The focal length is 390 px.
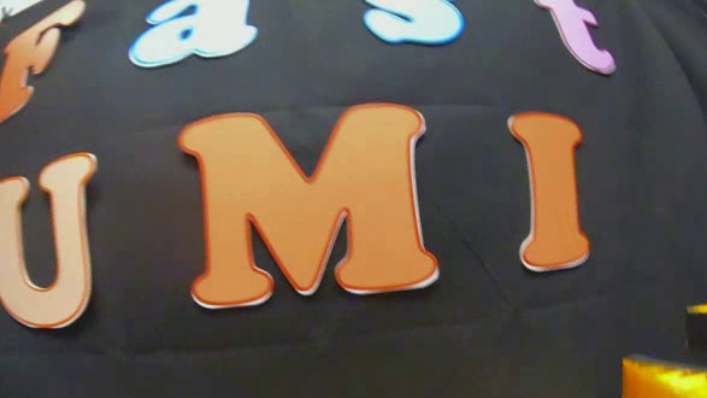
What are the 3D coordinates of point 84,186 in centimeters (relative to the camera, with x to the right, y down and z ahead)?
(-41.8, -4.6, 49.6)

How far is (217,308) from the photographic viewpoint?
502mm

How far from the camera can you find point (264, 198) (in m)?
0.530

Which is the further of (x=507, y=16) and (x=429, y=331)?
(x=507, y=16)

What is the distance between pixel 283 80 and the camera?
1.862 ft

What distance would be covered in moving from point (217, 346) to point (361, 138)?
411 millimetres

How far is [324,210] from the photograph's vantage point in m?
0.540

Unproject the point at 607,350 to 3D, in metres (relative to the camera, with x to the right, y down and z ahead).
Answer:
(0.529, 0.318, 0.598)

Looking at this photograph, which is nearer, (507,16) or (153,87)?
(153,87)

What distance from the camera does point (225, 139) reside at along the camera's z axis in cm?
53.5

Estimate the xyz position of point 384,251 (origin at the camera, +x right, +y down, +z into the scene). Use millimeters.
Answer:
(46, 85, 545)

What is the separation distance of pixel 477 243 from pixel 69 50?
2.781ft

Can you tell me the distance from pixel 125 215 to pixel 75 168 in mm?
138

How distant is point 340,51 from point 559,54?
0.454 meters

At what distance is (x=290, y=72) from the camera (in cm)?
57.1

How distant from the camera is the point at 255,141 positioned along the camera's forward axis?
0.541m

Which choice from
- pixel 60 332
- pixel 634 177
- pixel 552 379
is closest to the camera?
pixel 60 332

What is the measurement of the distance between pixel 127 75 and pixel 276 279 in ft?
1.526

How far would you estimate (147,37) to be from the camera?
0.551 metres

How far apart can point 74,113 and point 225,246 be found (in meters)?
0.390

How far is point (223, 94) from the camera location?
0.550 meters

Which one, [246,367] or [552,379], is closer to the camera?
[246,367]

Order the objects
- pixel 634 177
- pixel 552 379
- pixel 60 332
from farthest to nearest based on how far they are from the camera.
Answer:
pixel 634 177 → pixel 552 379 → pixel 60 332
